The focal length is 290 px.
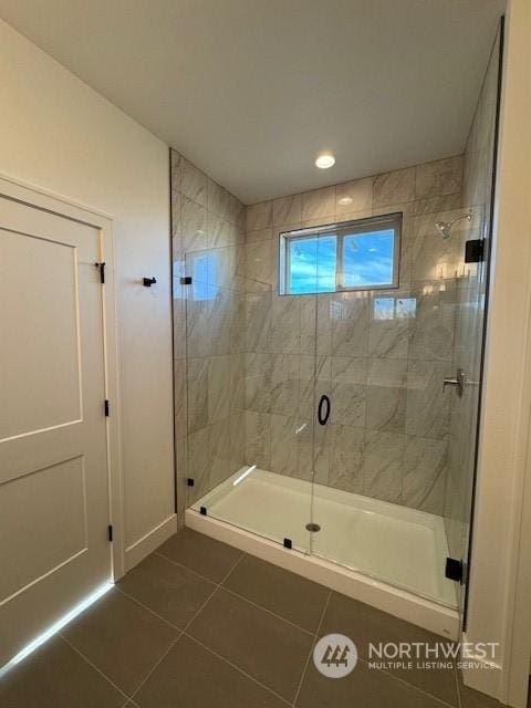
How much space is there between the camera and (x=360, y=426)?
244cm

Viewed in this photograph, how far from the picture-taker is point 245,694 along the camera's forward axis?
3.80ft

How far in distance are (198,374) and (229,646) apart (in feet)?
5.21

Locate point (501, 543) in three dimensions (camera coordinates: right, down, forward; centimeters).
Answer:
(91, 73, 112)

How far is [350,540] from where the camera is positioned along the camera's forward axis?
2.03 meters

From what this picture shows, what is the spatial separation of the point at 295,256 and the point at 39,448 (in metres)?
2.38

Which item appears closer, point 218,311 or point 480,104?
point 480,104

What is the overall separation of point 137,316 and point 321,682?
1969 mm

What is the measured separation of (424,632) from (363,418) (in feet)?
4.25

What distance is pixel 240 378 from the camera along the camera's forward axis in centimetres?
287

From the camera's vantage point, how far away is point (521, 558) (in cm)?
109

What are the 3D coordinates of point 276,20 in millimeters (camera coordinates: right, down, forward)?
(42, -1336, 1164)

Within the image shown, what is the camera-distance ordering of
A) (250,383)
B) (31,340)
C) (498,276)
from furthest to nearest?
(250,383)
(31,340)
(498,276)

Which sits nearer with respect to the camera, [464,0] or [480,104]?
[464,0]

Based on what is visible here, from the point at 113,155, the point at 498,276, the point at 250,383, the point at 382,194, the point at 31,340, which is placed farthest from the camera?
the point at 250,383

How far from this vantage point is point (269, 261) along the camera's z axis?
2.77 m

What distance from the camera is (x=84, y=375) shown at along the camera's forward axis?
4.96 feet

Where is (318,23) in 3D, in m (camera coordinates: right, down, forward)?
(0.21, -1.34, 1.18)

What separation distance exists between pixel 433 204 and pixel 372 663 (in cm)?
272

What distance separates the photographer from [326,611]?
60.1 inches

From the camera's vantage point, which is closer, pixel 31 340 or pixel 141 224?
pixel 31 340

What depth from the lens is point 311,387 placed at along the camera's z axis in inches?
104

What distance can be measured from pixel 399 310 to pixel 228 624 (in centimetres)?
223
